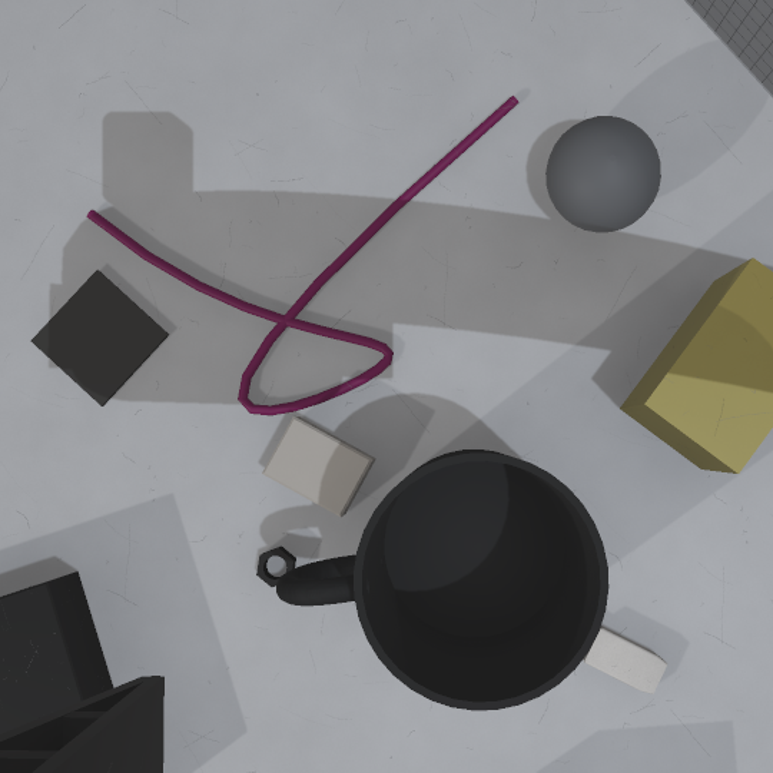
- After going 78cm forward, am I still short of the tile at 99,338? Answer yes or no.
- no
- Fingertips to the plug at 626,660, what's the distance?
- 32.3cm
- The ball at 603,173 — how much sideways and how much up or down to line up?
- right 6.2cm / up 12.3cm
